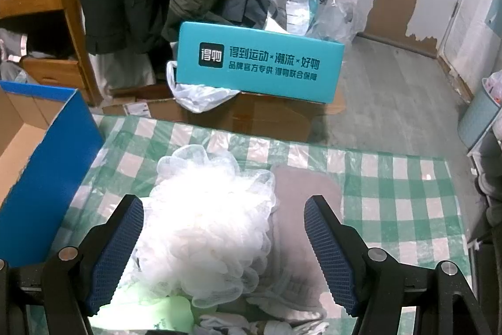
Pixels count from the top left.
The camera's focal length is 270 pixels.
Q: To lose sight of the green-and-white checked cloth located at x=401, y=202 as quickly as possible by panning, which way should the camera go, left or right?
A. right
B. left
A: B
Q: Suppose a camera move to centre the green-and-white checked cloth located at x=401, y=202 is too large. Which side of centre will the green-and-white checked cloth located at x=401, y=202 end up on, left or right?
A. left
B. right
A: A
